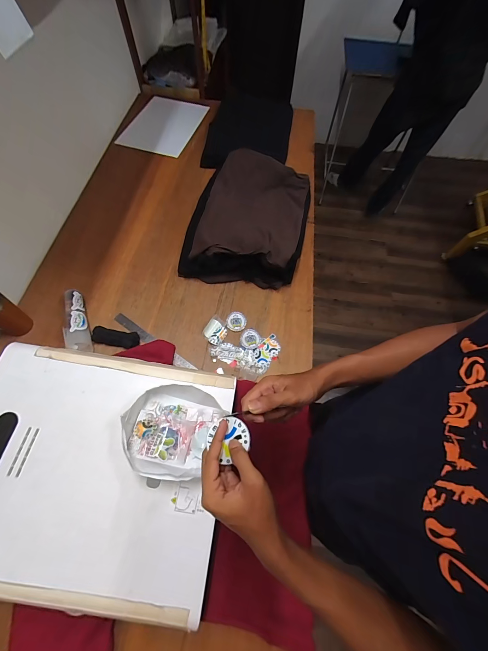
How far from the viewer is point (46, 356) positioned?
1.913 ft

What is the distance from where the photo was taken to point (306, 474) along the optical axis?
1.815ft

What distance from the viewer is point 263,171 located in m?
0.98

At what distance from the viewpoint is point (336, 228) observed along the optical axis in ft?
6.86

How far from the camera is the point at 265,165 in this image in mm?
977

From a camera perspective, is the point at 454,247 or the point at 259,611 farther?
the point at 454,247

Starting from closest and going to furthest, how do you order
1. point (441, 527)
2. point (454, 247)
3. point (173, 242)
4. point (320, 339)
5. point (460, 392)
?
point (441, 527) → point (460, 392) → point (173, 242) → point (320, 339) → point (454, 247)

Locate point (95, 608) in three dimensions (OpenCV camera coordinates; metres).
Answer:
(-0.228, 0.434, 0.420)

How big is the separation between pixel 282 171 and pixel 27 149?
32.74 inches

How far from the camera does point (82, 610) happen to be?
1.377 feet

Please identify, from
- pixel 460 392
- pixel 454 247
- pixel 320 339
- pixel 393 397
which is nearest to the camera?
pixel 460 392

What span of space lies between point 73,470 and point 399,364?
1.947 feet

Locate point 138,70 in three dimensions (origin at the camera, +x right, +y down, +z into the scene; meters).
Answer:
(-0.516, -1.253, 1.342)

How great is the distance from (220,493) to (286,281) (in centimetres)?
66.7

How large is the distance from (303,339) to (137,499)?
1.872 ft

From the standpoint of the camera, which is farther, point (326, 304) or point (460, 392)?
point (326, 304)

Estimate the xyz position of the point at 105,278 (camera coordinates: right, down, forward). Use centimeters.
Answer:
(-44.8, -15.3, 88.6)

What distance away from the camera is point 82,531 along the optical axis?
17.99 inches

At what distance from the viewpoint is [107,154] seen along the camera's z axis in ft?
3.53

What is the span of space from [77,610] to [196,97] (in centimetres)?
183.5

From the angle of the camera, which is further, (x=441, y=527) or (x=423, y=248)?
(x=423, y=248)

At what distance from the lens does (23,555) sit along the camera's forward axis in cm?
44.1

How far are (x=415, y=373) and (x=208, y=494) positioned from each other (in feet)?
1.01
